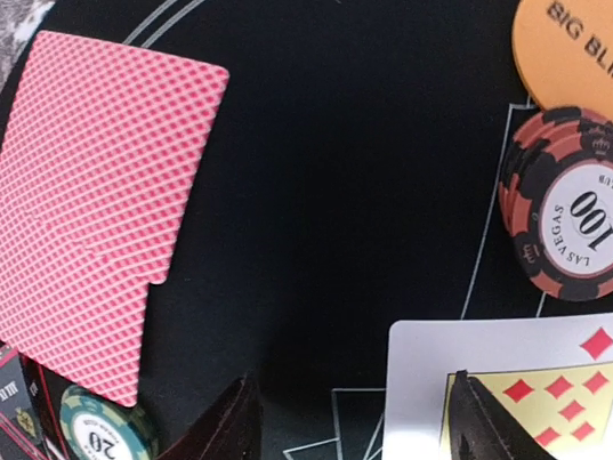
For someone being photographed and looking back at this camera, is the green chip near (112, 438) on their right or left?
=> right
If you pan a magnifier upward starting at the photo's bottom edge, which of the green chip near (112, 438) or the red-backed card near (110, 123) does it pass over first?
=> the green chip
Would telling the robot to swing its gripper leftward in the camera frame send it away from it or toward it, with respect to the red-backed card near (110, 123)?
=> toward it
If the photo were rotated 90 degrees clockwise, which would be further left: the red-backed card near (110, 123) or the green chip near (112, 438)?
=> the green chip
